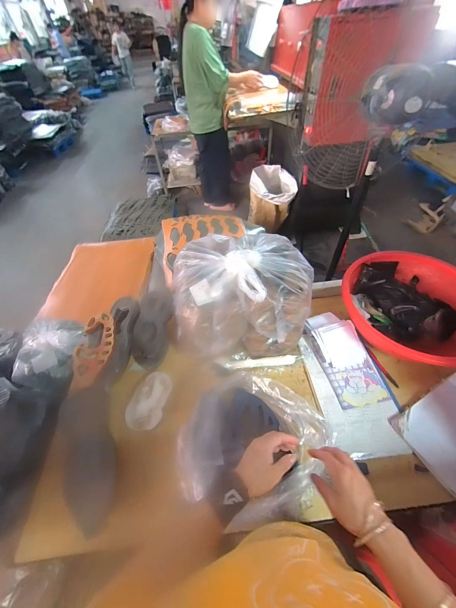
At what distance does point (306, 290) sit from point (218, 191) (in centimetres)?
230.6

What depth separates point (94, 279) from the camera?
1.612 metres

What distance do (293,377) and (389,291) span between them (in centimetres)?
44.7

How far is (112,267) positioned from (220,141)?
61.72 inches

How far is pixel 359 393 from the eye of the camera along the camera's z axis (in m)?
0.654

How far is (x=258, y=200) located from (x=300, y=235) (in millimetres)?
554

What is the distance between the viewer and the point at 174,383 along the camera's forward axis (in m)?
0.711

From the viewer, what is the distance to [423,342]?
74.3cm

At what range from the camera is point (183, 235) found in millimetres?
1638

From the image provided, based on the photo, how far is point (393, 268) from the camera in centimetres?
86.8

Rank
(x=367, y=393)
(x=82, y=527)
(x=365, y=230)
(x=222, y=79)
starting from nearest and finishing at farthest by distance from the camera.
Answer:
1. (x=82, y=527)
2. (x=367, y=393)
3. (x=222, y=79)
4. (x=365, y=230)

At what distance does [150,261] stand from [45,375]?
1.105 meters

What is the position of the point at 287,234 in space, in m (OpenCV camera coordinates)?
(0.608, -0.711, 2.372)

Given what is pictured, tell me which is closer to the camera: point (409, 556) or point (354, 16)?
point (409, 556)

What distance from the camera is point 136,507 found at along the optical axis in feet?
1.829

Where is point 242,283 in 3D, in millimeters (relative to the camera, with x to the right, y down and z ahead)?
(38, -52, 592)

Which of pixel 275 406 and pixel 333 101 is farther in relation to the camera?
pixel 333 101

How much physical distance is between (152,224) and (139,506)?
2255 millimetres

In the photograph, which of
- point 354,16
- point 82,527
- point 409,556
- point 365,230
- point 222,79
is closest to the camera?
point 409,556

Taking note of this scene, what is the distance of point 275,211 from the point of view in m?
2.212

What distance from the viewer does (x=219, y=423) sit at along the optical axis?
1.784 ft

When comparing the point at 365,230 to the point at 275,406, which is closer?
the point at 275,406

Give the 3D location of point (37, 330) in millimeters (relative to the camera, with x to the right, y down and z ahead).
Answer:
(-664, 92, 808)
